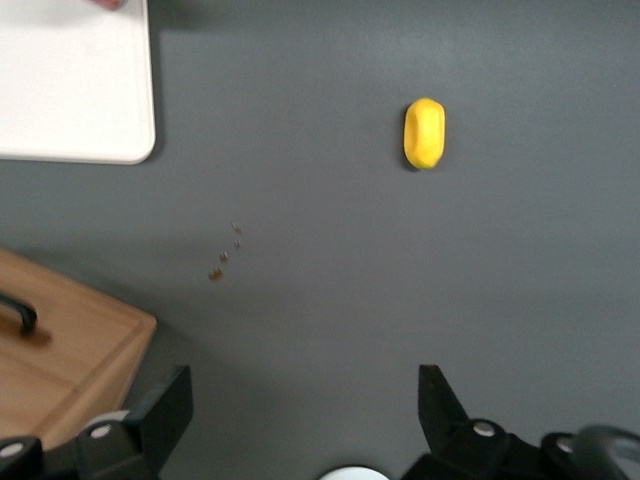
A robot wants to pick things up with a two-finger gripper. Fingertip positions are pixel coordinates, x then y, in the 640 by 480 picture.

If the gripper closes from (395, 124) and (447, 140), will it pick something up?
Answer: Yes

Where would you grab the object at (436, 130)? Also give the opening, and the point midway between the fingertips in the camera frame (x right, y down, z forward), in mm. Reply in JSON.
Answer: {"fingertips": [[397, 134], [446, 133]], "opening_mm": 62, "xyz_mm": [120, -132, 476]}

